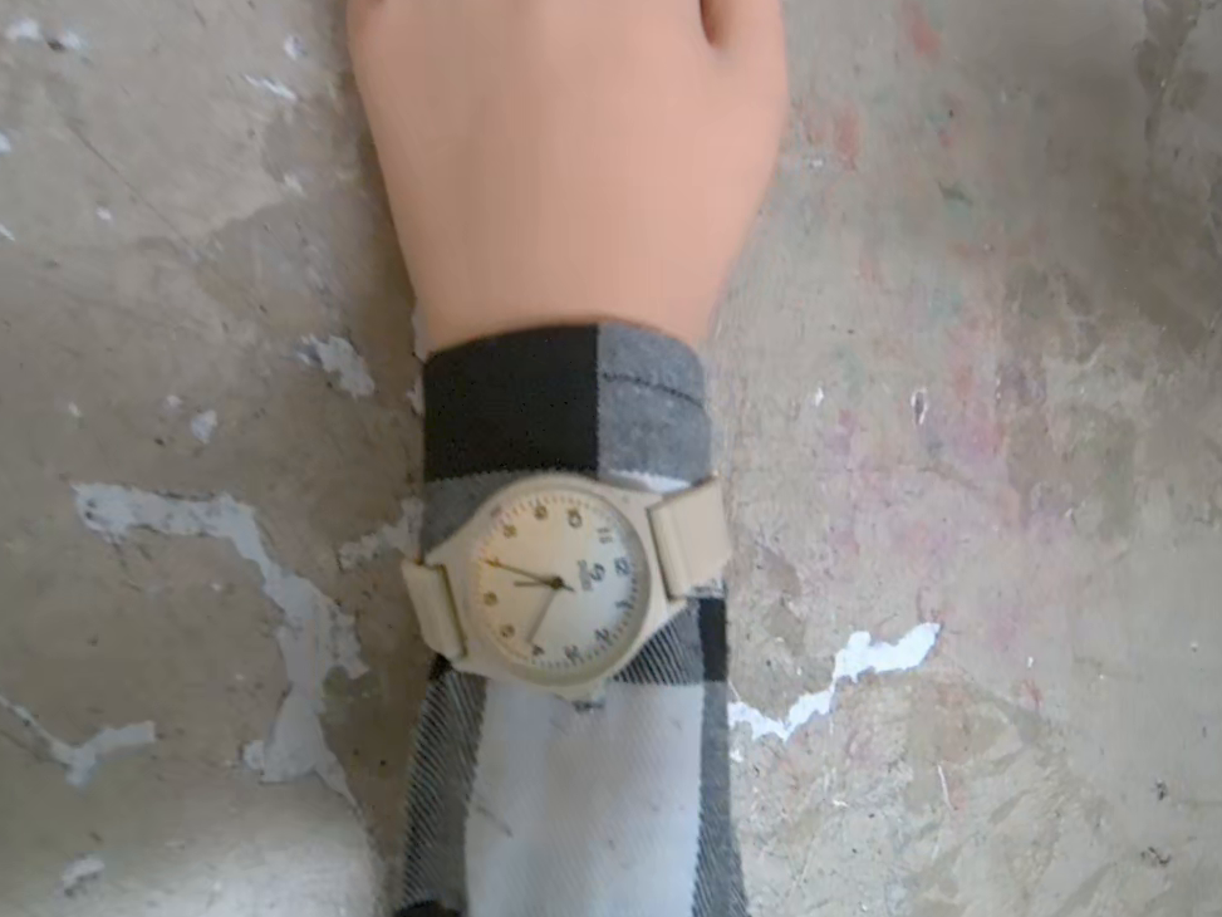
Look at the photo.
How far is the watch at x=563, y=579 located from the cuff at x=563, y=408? 2.7 cm
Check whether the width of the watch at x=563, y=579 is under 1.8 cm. No
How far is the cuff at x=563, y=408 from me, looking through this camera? 13.8 cm
